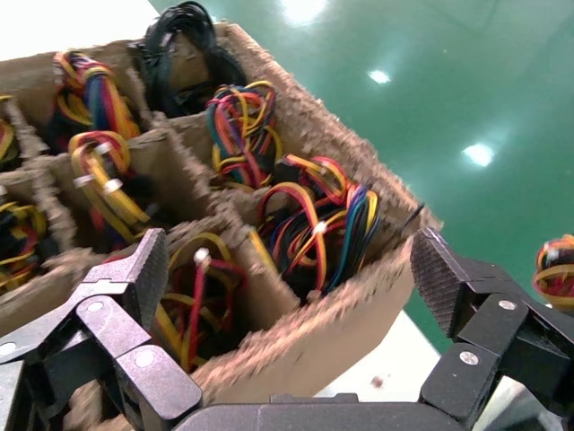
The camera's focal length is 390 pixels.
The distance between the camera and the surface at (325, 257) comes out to 23 cm.
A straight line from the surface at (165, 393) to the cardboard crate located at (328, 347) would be 17 cm long.
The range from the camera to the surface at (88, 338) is 9 cm.
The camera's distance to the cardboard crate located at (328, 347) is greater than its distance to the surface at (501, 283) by 11 cm.
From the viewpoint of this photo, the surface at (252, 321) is 25 cm away.
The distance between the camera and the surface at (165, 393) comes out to 7 cm.
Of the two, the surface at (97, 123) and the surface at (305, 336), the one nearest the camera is the surface at (305, 336).
